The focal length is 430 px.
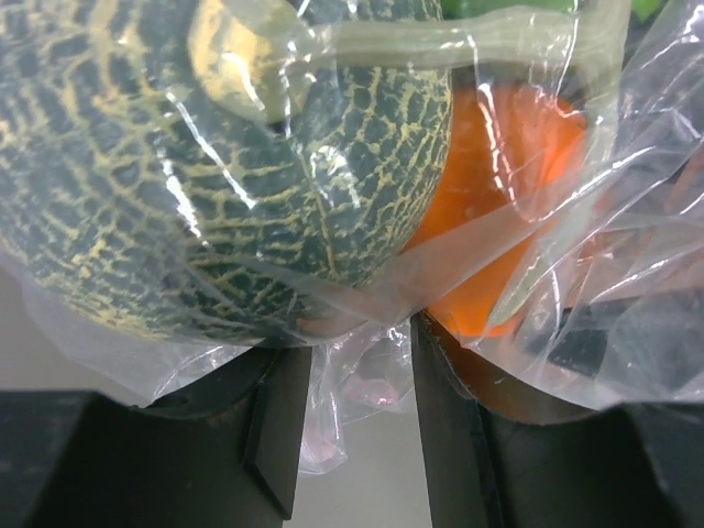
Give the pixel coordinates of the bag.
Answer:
[352, 406]

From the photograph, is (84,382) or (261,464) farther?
(84,382)

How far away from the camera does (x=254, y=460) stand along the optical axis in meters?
0.075

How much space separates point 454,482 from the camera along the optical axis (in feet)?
0.266

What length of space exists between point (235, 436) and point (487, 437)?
0.124 ft

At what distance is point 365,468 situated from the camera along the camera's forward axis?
20.2 centimetres

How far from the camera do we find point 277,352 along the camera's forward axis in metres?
0.104

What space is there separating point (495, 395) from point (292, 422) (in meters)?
0.058

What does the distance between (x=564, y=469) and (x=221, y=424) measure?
0.145 feet

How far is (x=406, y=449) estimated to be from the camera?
20.4 cm

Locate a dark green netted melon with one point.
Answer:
(197,166)

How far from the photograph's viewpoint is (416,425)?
0.671 ft

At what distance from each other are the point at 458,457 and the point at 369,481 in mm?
144

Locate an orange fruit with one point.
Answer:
(494, 186)

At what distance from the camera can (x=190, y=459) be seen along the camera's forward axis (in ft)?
0.172

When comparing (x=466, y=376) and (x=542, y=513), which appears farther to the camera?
(x=466, y=376)

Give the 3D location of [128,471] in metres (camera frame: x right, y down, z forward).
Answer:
(-0.023, 0.021, 0.042)

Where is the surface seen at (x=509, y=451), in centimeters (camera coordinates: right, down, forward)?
(1.9, 2.3, 5.3)

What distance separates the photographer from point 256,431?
3.07 inches

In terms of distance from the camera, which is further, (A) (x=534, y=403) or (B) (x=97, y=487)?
(A) (x=534, y=403)
